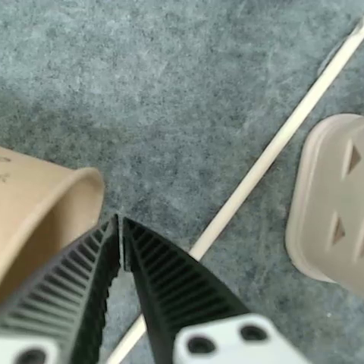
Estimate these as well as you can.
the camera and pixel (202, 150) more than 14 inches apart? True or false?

false

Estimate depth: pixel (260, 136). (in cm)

Roughly 15.5 centimeters.

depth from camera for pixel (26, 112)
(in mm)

It's about 142 millimeters away.

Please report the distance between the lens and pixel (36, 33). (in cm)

The depth is 14.0 centimeters.

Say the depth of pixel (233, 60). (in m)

Close to 0.152 meters.

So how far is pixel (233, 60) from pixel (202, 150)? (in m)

Around 0.041 meters, point to point.

